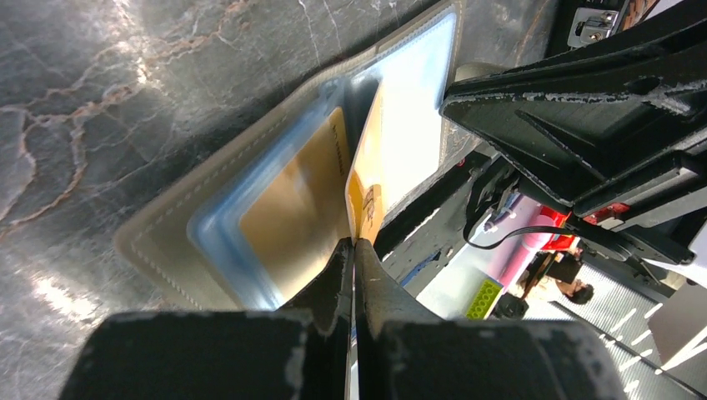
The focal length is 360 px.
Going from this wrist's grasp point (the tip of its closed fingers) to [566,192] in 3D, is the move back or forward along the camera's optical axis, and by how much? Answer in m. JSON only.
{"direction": "forward", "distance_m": 0.025}

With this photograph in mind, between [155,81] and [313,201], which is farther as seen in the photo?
[313,201]

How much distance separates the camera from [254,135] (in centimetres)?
11.3

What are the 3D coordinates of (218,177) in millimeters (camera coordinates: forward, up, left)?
(110, 7, 43)

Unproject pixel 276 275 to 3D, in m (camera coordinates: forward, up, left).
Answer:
(0.147, -0.030, 0.034)

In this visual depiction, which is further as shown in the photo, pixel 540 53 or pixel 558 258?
pixel 558 258

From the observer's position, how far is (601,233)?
0.313 m

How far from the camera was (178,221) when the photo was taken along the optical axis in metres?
0.107

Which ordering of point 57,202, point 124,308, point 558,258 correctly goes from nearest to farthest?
1. point 57,202
2. point 124,308
3. point 558,258

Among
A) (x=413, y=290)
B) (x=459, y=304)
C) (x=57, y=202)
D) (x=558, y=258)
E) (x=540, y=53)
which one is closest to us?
(x=57, y=202)

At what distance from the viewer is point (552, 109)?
0.154 m

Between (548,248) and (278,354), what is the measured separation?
81.8 centimetres

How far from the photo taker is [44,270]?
8.8 centimetres

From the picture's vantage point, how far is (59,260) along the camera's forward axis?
90mm

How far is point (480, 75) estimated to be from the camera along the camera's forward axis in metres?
0.188

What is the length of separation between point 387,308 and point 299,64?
0.080 metres

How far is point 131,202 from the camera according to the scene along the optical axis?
3.79 inches

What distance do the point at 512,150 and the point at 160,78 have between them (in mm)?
155

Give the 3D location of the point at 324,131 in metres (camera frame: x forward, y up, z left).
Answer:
(0.129, 0.025, 0.012)

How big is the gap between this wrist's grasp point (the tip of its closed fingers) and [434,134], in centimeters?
8.7

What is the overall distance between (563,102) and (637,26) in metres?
0.041

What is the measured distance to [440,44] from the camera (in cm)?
15.6

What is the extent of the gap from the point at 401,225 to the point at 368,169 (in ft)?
0.386

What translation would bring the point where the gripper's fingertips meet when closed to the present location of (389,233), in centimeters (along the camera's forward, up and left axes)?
(10.4, -0.4, -2.3)

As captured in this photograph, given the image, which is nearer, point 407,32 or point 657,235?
point 407,32

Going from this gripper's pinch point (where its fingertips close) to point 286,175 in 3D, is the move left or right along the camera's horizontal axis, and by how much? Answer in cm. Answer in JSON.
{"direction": "left", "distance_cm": 2.3}

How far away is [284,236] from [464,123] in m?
0.104
